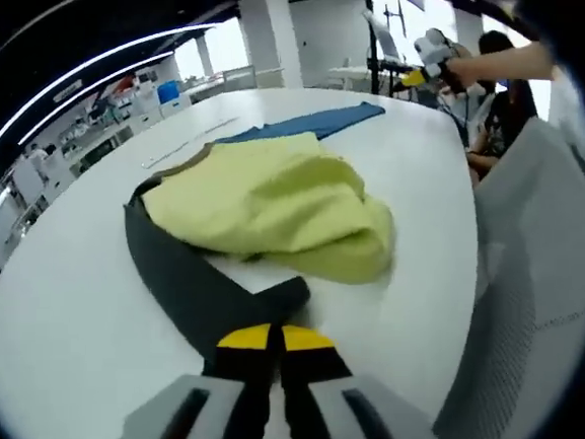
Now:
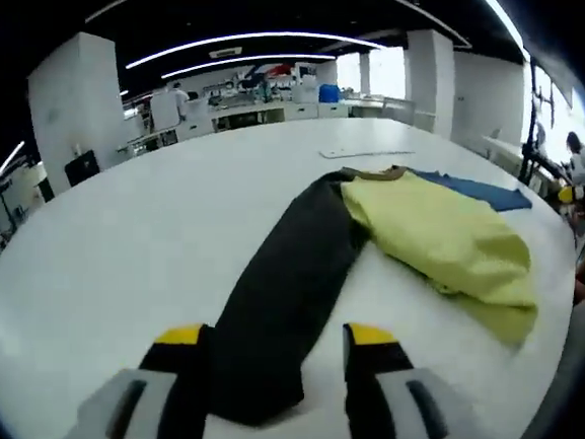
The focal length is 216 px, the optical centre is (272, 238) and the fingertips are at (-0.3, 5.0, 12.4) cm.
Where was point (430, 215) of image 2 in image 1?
[222, 182]
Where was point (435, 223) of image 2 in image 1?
[222, 190]
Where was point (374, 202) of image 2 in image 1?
[163, 199]
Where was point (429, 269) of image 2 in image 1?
[217, 244]
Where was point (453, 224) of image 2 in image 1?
[244, 181]
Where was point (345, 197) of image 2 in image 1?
[146, 207]
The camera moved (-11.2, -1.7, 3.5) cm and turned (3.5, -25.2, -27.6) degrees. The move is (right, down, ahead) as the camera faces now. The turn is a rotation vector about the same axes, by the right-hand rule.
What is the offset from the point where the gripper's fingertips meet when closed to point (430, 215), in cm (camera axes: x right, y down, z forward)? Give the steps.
In image 1: (222, 182)
Lens distortion: too large to triangulate
Depth: about 21.1 cm
Right of the camera: about 19.4 cm
Down from the camera: about -2.8 cm
Offset = (right, down, depth) - fingertips = (19.4, -2.8, 21.1) - (-0.3, 5.0, 12.4) = (19.7, -7.8, 8.7) cm
If I closed now, would that point be between the fingertips? no
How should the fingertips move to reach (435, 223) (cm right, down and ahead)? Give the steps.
In image 1: (222, 190)
Lens distortion: too large to triangulate
Depth: about 19.1 cm
Right of the camera: about 18.4 cm
Down from the camera: about -1.7 cm
Offset = (right, down, depth) - fingertips = (18.4, -1.7, 19.1) - (-0.3, 5.0, 12.4) = (18.7, -6.7, 6.7) cm
If I closed now, would that point be between the fingertips? no
